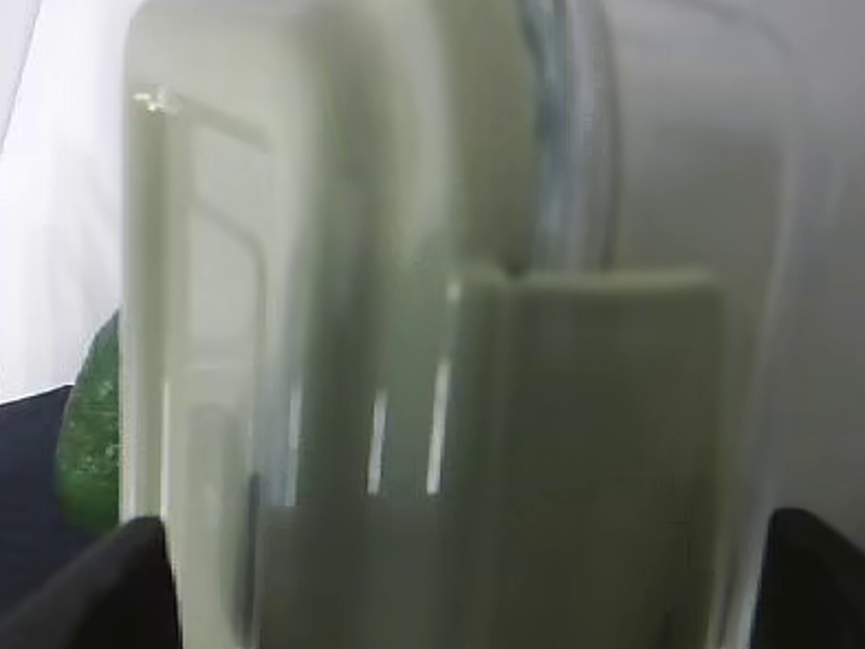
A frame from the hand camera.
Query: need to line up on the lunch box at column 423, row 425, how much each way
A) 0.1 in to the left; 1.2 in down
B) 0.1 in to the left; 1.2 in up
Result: B) 0.1 in to the left; 1.2 in up
